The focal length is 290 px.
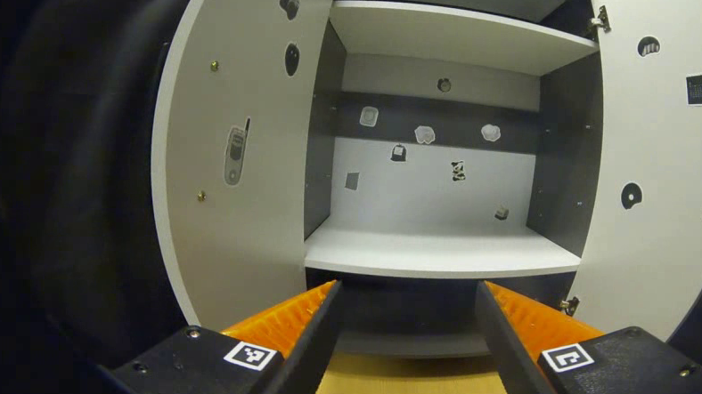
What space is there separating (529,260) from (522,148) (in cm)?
34.3

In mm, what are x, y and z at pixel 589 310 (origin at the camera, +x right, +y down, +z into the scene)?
(346, 223, 295)

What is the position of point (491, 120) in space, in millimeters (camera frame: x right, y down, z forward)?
(326, -202, 587)

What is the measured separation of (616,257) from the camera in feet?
0.854

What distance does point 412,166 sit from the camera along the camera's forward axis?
640 millimetres

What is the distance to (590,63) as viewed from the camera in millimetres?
328

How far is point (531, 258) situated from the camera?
0.405 m

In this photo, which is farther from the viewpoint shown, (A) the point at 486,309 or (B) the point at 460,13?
(B) the point at 460,13

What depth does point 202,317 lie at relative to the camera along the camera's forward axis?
0.582 feet

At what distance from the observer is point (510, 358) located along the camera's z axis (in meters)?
0.073

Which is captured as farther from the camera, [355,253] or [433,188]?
[433,188]

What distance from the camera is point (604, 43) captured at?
0.871 feet

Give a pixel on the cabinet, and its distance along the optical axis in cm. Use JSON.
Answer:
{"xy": [437, 194], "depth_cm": 64.3}

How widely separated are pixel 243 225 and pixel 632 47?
1.886 feet

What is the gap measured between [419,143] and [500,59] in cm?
29.3

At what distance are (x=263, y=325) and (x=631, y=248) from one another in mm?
416

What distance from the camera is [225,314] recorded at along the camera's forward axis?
0.212 metres

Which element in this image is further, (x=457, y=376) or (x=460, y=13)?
(x=457, y=376)
